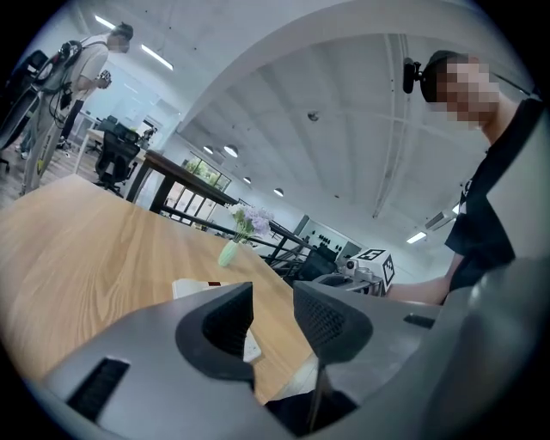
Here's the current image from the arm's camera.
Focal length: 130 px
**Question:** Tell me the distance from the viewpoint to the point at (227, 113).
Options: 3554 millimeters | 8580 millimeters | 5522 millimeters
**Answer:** 3554 millimeters

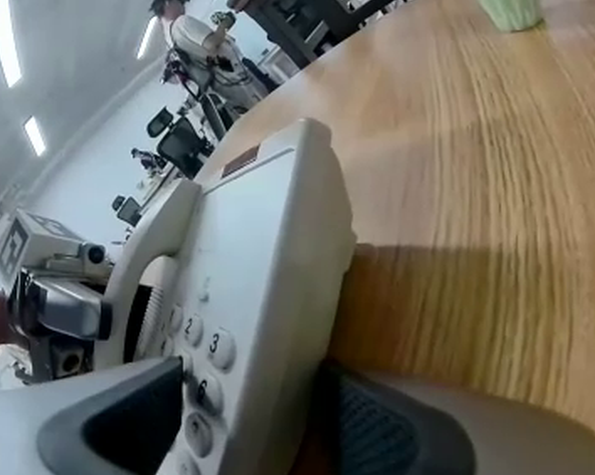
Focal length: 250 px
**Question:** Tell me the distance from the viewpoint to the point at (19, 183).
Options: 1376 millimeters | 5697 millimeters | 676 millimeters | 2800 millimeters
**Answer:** 2800 millimeters

